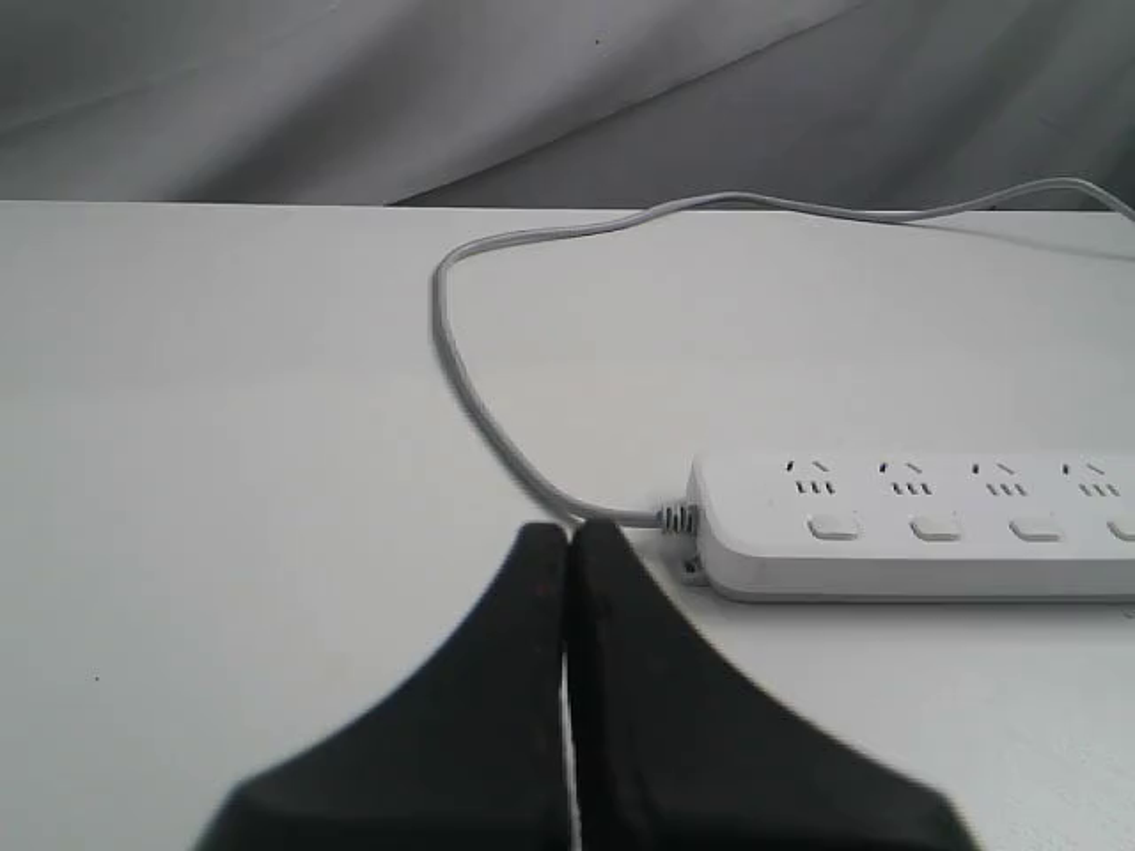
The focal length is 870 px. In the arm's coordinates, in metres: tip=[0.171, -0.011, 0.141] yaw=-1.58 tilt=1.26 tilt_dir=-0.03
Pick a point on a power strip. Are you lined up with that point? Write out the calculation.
Power strip: at (923, 527)
Spot straight below the gripper: below the picture
Offset right in the picture: about 0.147 m
Offset up in the picture: about 0.158 m
Picture right, in the arm's axes = (cos(yaw), sin(yaw)) = (cos(-1.58), sin(-1.58)) = (-0.009, -1.000)
Picture up, in the arm's axes = (-sin(yaw), cos(yaw)) = (1.000, -0.009)
Move = offset right * picture right + offset up * picture up = 0.147 * (-0.009, -1.000) + 0.158 * (1.000, -0.009) = (0.157, -0.148) m
Target = tip + move = (0.171, -0.011) + (0.157, -0.148) = (0.328, -0.159) m
Distance to move = sqrt(0.157^2 + (-0.148)^2) = 0.216 m
Lined up (within 0.02 m)? 0.216 >= 0.02, so no
